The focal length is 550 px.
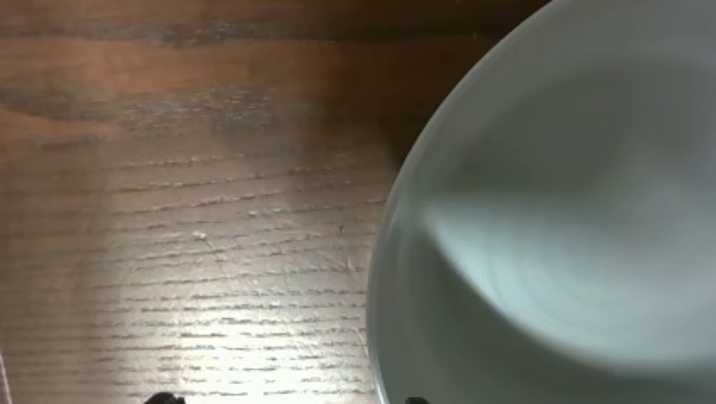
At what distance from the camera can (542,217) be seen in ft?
0.463

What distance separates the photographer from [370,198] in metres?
0.141

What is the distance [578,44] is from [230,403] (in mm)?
129

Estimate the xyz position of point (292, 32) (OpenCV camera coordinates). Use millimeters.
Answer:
(-16, -40, 133)

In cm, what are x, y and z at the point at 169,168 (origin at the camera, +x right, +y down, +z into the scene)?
(-4.9, -0.9, 13.9)

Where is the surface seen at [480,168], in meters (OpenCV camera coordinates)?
(0.029, -0.008, 0.138)

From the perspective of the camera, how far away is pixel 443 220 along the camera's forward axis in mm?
141

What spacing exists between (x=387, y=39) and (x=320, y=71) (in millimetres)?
17

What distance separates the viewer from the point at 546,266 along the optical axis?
0.143 meters

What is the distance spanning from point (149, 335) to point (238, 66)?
0.257 feet

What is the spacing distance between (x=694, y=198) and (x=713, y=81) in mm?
26

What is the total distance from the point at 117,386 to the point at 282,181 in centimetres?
8.0

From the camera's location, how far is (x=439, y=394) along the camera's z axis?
14.7 centimetres

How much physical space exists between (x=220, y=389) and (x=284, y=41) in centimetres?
9.7

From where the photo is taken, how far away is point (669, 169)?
0.139 metres

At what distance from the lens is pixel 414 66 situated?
13.5cm

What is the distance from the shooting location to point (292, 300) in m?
0.146

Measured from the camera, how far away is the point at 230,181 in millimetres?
140
